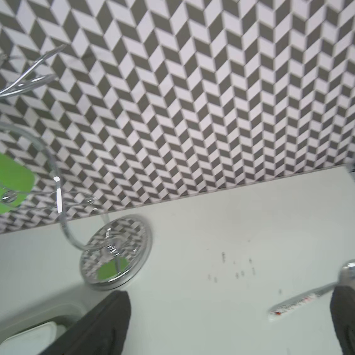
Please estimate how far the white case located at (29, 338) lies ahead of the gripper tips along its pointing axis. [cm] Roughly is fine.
12 centimetres

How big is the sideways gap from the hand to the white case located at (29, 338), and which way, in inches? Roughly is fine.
left: 11 inches

